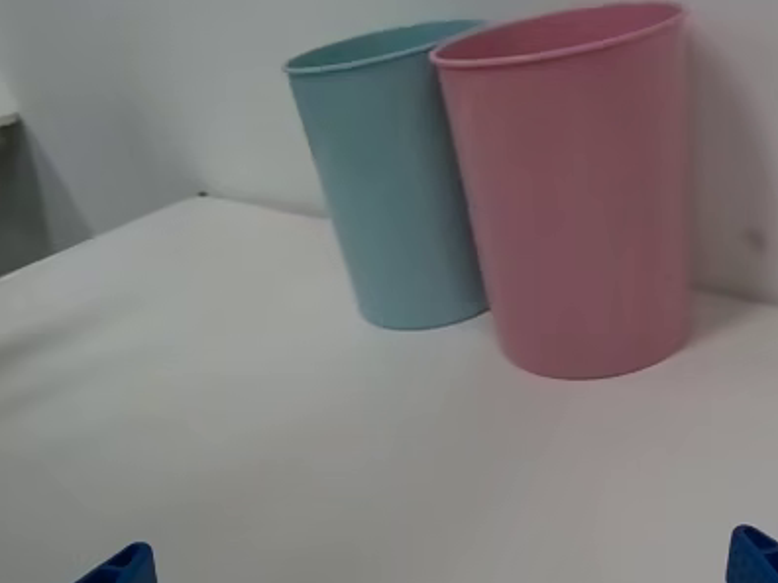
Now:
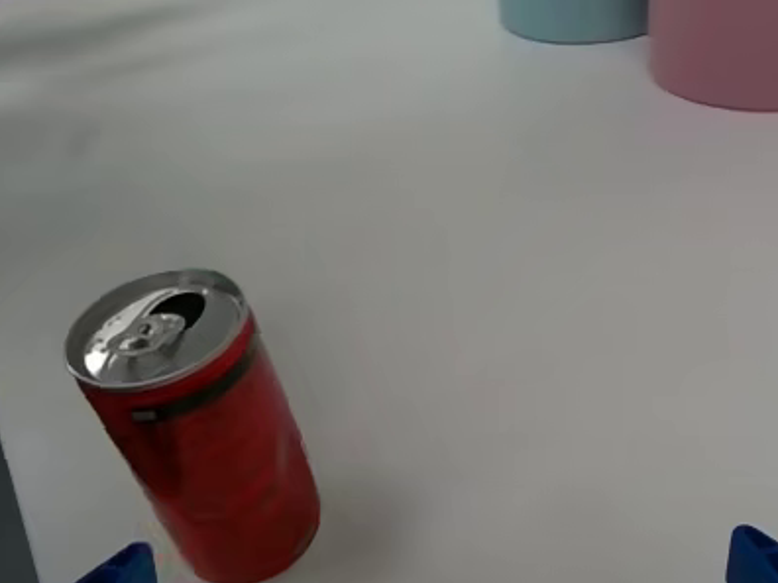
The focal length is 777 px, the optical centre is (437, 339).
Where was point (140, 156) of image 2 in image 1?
[18, 518]
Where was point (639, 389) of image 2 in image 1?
out of view
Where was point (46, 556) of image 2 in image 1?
out of view
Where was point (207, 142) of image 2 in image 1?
[87, 491]
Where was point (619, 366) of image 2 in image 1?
out of view
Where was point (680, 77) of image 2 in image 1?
[526, 355]
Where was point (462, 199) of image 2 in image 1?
[344, 521]
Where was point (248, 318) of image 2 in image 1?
out of view
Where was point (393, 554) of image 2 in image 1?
out of view
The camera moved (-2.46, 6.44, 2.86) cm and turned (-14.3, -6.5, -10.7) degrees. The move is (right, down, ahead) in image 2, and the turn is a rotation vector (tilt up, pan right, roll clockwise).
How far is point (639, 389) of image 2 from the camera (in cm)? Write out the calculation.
In image 1: out of view, so can't triangulate
Estimated depth ≈ 31.5 cm
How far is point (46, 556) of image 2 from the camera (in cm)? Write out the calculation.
In image 1: out of view, so can't triangulate
Estimated depth ≈ 28.6 cm
